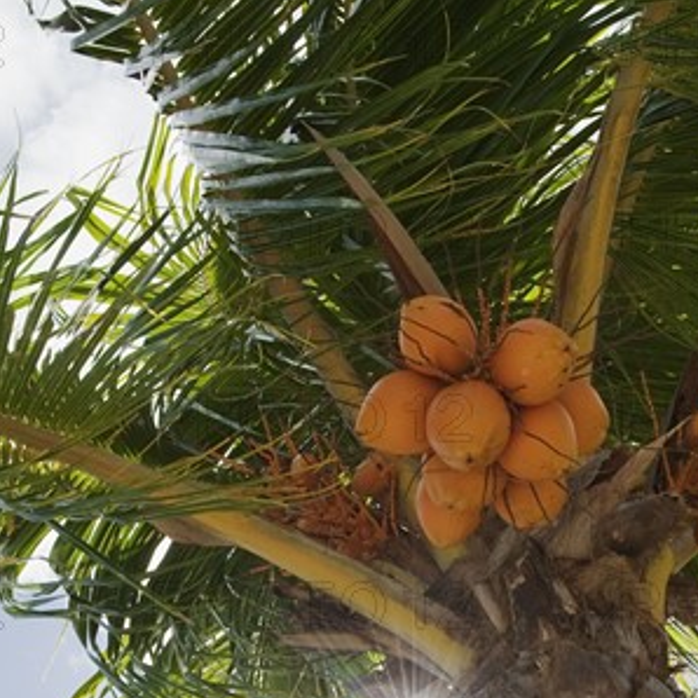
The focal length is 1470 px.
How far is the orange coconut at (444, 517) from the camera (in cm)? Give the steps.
Edge pixels: (446, 477), (446, 550)
Actual size ≈ 13.4 cm
Size in pixels = 550 − 477 = 73 px
Depth = focal length × actual size / size in pixels = 1470 × 13.4 / 73 = 269.8 cm
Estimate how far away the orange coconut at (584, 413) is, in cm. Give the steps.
Edge pixels: (574, 378), (599, 450)
Actual size ≈ 13.6 cm
Size in pixels = √((599 − 574)² + (450 − 378)²) = 76 px
Depth = focal length × actual size / size in pixels = 1470 × 13.6 / 76 = 263.1 cm
